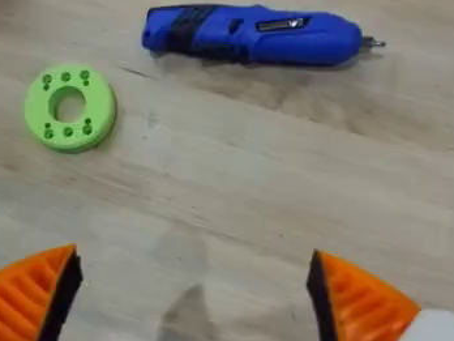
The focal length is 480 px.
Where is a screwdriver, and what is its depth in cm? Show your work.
Position in the image: (256, 34)
Edge pixels: (143, 29), (377, 40)
Span in pixels = √((377 − 143)² + (40 − 29)²) = 234 px
Actual span ≈ 22.8 cm
Depth = focal length × actual span ÷ span in pixels = 480 × 22.8 ÷ 234 = 46.8 cm
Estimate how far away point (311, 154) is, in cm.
45.8
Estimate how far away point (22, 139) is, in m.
0.490
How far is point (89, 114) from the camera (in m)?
0.465
